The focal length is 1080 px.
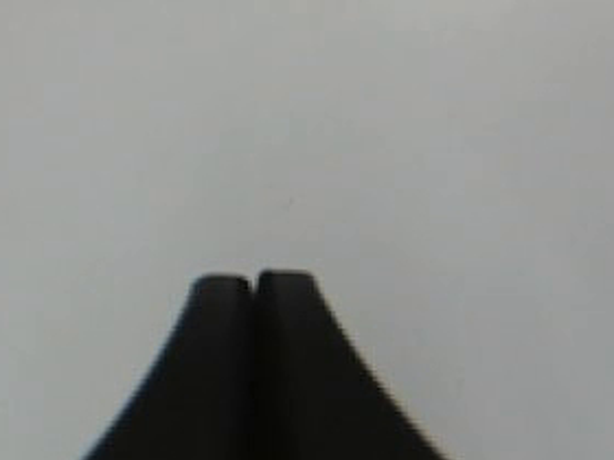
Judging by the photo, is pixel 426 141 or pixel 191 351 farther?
pixel 426 141

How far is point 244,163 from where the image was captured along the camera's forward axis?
456 millimetres

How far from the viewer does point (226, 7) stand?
50.9 centimetres

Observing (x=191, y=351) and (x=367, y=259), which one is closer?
(x=191, y=351)

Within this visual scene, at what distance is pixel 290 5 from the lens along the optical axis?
0.51 m

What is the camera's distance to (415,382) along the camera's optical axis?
0.40 metres

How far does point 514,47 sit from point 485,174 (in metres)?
0.08

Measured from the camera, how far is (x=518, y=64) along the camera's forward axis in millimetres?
493

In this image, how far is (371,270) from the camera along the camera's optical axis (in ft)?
1.41

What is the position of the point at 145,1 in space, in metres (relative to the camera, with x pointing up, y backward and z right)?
(0.110, -0.509, -0.077)

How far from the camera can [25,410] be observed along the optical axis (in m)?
0.39

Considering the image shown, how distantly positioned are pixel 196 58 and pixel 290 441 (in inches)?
16.32

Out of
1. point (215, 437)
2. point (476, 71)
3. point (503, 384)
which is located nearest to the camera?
point (215, 437)

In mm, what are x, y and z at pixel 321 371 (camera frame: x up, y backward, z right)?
(-12, -97, 1)

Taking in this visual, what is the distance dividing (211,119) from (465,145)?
110 millimetres

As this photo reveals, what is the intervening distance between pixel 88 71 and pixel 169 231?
0.316ft

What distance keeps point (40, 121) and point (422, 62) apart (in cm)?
17.4

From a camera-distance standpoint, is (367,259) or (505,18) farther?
(505,18)

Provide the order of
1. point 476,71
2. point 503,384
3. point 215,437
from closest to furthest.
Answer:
point 215,437, point 503,384, point 476,71

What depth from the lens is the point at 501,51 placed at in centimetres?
49.7

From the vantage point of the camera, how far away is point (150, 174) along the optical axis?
45.1 cm

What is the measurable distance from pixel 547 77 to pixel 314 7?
113 millimetres

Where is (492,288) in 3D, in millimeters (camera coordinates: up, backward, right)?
(-21, -427, 71)
